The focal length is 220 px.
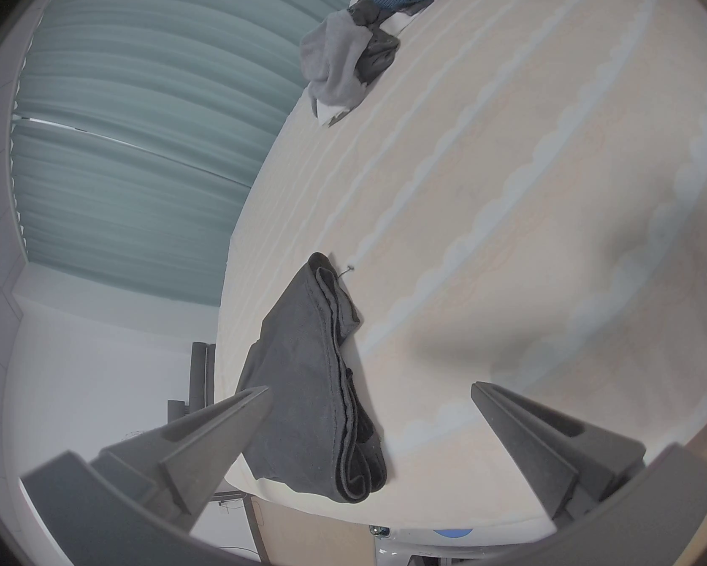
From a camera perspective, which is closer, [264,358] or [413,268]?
[413,268]

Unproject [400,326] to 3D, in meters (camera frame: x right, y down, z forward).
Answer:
(0.032, 0.030, 0.148)

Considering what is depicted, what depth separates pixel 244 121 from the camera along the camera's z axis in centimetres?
113.2

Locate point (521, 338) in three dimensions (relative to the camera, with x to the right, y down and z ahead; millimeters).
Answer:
(81, 27, 86)

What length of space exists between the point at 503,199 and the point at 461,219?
29 mm

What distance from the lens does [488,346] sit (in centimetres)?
9.9

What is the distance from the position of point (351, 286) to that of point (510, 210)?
0.140m

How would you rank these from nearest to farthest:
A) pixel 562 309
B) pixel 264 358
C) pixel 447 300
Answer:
1. pixel 562 309
2. pixel 447 300
3. pixel 264 358

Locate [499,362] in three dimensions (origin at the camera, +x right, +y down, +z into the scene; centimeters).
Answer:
(7.3, 4.0, 9.2)

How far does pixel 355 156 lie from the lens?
0.825 feet

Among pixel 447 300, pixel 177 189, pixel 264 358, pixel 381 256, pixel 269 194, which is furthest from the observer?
pixel 177 189

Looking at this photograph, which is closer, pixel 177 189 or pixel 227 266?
pixel 227 266

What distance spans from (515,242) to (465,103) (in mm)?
132

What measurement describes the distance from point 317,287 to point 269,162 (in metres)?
0.942

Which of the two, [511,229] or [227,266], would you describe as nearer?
[511,229]

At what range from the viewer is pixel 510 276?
0.317 feet

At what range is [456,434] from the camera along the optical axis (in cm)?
9.9

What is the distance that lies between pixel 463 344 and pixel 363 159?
0.734ft

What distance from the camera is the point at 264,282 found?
44.0 centimetres

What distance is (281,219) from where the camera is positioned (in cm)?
44.2

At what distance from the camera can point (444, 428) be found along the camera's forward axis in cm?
10.5

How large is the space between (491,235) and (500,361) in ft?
0.225

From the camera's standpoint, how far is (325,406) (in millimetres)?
177
